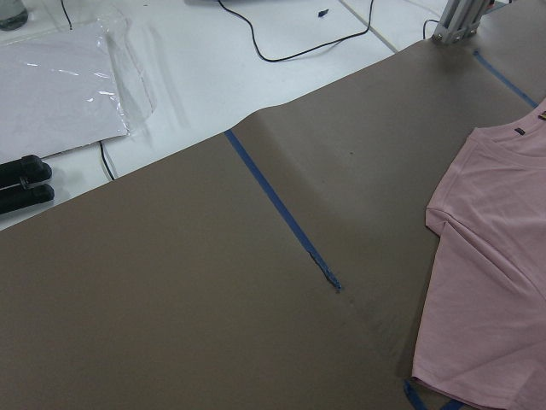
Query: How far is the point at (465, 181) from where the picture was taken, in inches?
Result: About 19 in.
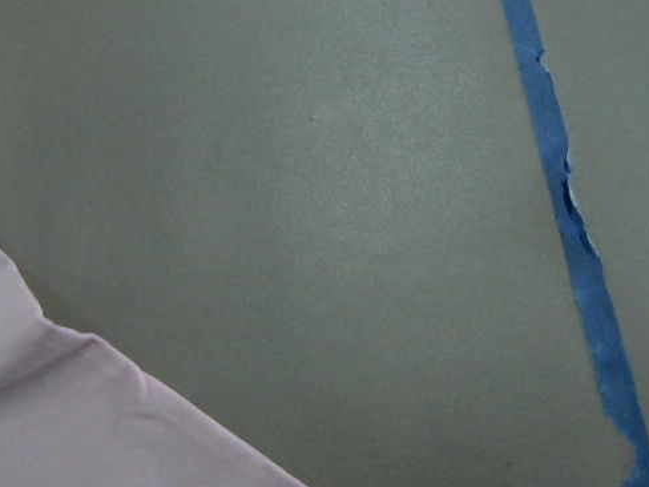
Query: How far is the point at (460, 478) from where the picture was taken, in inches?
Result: About 7 in.
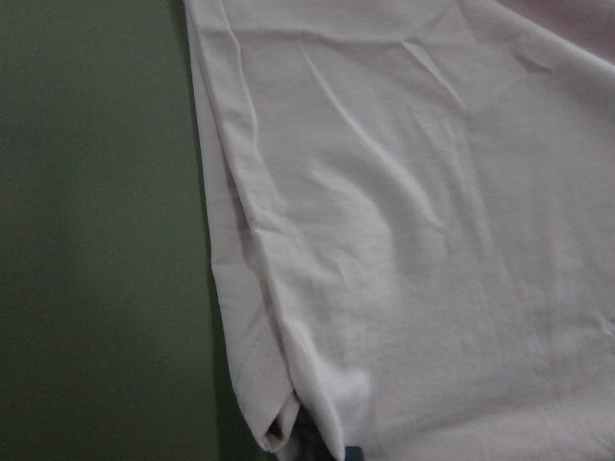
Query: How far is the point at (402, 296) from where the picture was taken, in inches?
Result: About 7 in.
